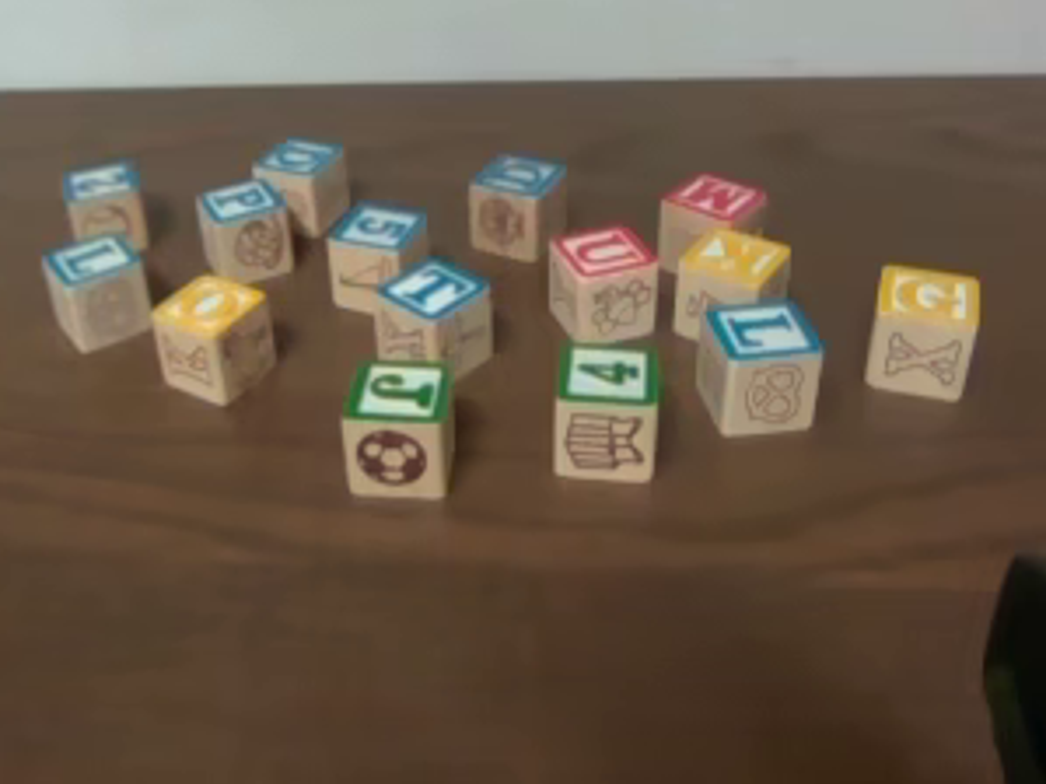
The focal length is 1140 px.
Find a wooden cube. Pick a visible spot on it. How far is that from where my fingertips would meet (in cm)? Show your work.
Where the fingertips would meet: pixel (385, 681), depth ≈ 9.5 cm
Wooden cube: pixel (404, 390), depth ≈ 34.7 cm
Ahead = object depth - fingertip depth = 34.7 - 9.5 = 25.2 cm
Right of the fingertips ≈ 0.5 cm
Down from the fingertips ≈ 0.3 cm
Distance = √(ahead² + right² + down²) = √(25.2² + 0.5² + 0.3²) = 25.2 cm
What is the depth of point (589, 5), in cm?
58.8
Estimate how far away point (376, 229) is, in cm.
42.9
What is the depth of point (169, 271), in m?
0.47
